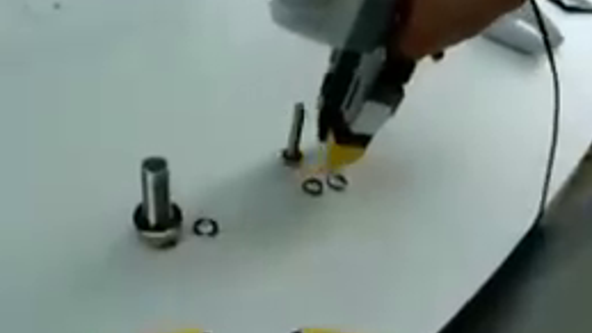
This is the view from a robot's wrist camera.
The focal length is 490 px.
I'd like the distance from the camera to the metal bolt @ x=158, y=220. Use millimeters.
326
